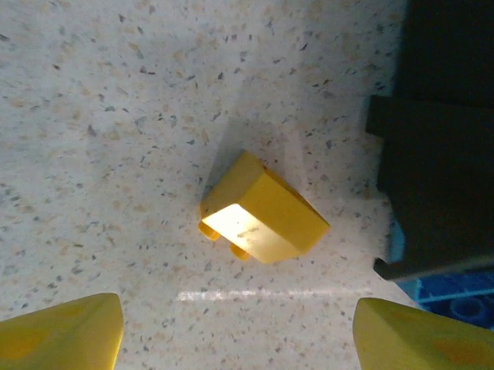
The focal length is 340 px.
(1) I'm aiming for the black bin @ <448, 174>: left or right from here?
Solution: Right.
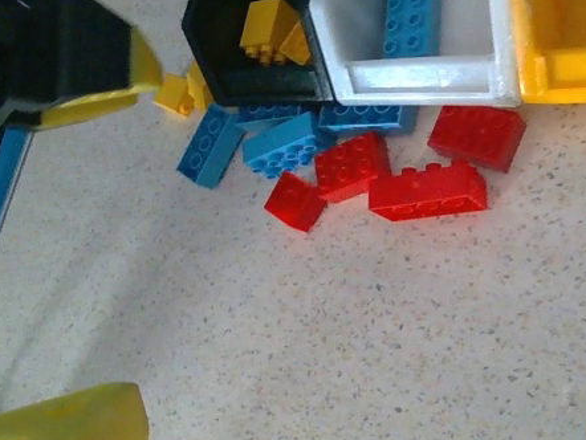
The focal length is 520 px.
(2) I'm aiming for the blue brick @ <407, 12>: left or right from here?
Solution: Right.
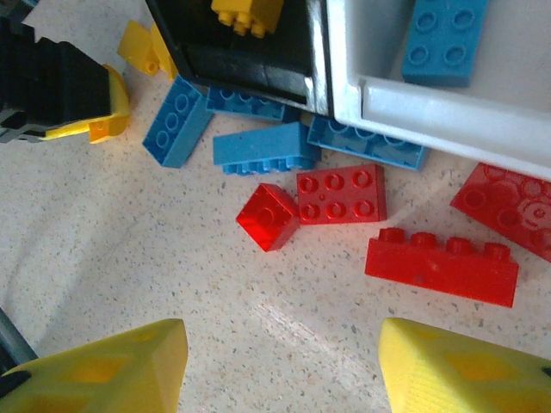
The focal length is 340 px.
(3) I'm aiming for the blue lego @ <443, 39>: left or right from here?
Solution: Right.
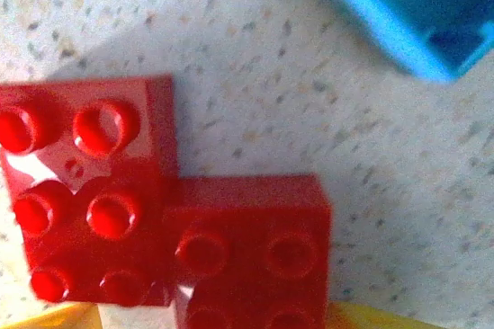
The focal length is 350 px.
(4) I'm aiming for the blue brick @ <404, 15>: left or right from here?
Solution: Right.
